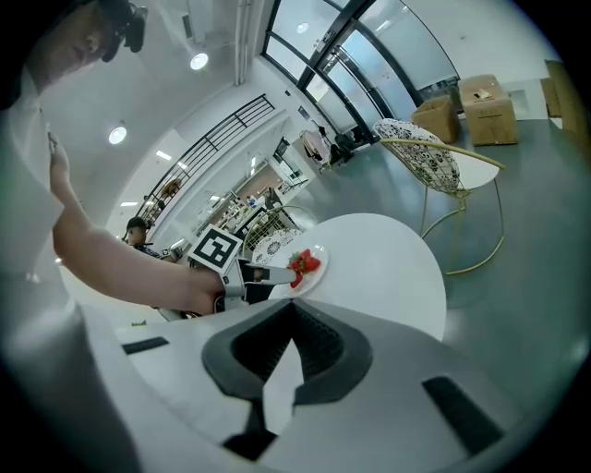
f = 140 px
Distance of the plate located at (320,265) from the lens? Round it.
=> ~0.3 m.
Is the point at (328,175) nearer the camera than the point at (319,288), or is it the reverse?
=> The point at (319,288).
Depth comparison between the point at (217,295) and the point at (179,141): which is farther?
=> The point at (179,141).
Compute the depth of the point at (209,237) in camera coordinates. Round it.
=> ~0.2 m.
